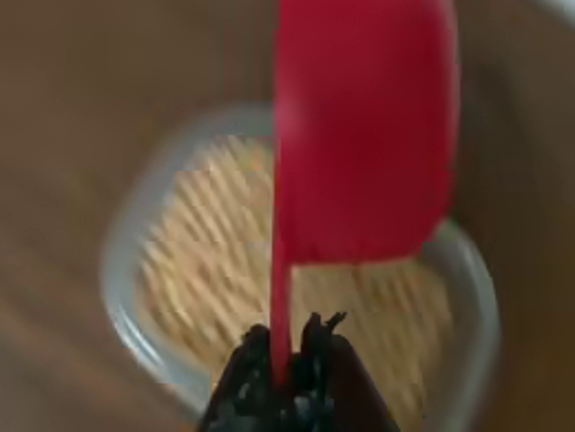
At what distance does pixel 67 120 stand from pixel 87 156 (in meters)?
0.020

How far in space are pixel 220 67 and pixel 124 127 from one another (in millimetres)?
62

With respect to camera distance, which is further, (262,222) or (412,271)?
(412,271)

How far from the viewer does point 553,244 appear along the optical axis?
42.5 centimetres

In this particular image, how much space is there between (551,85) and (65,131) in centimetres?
29.9

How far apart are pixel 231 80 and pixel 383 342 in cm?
15.7

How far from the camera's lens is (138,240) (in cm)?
27.9

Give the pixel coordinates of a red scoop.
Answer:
[363, 103]

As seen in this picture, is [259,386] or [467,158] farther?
[467,158]

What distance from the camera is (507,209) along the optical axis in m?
0.421

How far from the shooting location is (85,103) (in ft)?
1.158

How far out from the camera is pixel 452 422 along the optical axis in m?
0.306

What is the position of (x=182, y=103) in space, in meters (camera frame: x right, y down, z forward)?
(-0.055, -0.059, 0.370)

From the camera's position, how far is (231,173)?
0.998 ft

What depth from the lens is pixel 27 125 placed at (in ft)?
1.121

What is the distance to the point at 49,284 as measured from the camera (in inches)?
13.02

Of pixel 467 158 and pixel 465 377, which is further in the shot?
pixel 467 158

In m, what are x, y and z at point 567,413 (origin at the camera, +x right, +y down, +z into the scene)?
(0.151, 0.106, 0.404)
